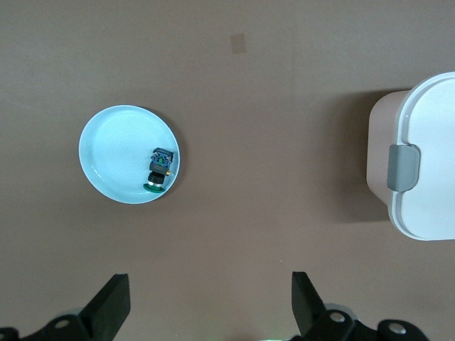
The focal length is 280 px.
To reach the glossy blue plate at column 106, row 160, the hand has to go left.
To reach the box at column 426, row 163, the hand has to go right.
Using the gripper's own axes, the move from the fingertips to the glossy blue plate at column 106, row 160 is 223 millimetres left, 55 millimetres up and 362 millimetres forward.
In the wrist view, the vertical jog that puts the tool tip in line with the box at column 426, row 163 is 57 millimetres up.
